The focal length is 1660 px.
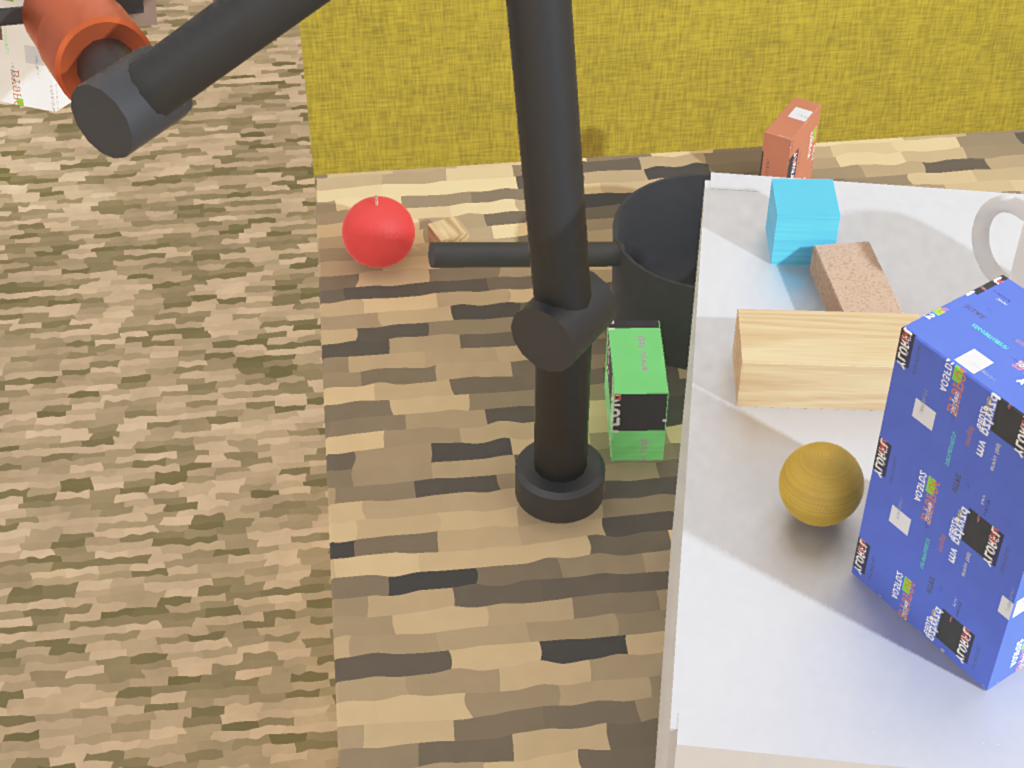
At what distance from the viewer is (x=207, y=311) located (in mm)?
2494

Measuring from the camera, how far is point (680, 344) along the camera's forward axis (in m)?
1.453

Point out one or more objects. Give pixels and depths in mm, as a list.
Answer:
- block [815,358]: 895 mm
- box [636,390]: 1337 mm

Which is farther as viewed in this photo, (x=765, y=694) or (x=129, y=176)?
(x=129, y=176)

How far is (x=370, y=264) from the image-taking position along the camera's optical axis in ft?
5.110

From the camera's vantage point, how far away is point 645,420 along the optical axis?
135.5 cm

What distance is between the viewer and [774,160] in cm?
160.8

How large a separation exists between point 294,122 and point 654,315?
1563mm

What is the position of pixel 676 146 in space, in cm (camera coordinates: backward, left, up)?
(-206.8, -20.5, 29.6)

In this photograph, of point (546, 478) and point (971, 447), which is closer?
point (971, 447)

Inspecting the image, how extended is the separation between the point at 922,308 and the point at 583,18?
1.041m

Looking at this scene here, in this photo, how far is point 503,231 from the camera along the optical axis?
162.2 centimetres

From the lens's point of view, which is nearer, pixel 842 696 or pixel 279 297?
pixel 842 696

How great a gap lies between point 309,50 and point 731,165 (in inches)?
20.96

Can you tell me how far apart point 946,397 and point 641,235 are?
2.789 ft

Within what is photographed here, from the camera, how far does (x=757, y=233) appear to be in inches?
40.62

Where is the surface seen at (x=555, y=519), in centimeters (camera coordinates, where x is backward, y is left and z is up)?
(-132.5, -3.5, -10.8)

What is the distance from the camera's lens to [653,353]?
1.370 m
